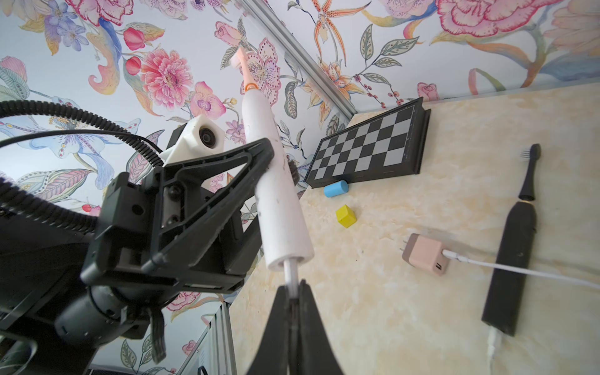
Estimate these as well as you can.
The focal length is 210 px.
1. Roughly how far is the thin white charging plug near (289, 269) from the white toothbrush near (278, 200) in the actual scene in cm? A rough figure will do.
3 cm.
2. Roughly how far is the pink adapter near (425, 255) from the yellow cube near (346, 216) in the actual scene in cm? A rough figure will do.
17 cm.
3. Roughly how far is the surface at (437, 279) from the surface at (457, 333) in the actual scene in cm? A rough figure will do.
6 cm.
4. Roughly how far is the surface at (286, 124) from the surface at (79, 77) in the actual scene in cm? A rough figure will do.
51 cm.
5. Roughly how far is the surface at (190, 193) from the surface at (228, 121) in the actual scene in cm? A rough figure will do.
53 cm.
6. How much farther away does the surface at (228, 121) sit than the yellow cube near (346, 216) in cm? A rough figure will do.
18 cm.
